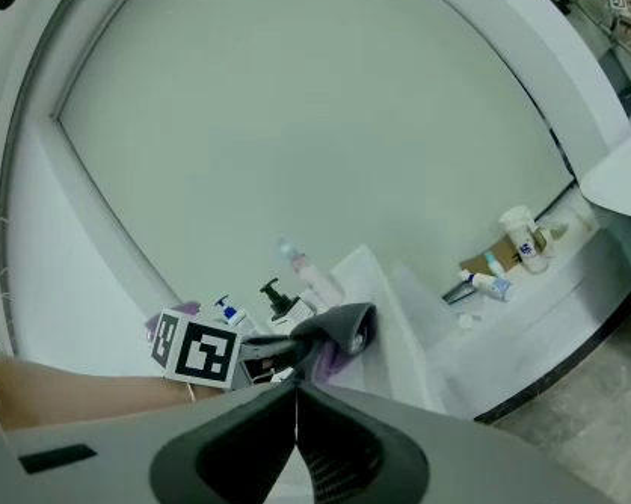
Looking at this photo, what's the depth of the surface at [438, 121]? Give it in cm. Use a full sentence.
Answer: From the lens, the surface at [438, 121] is about 62cm away.
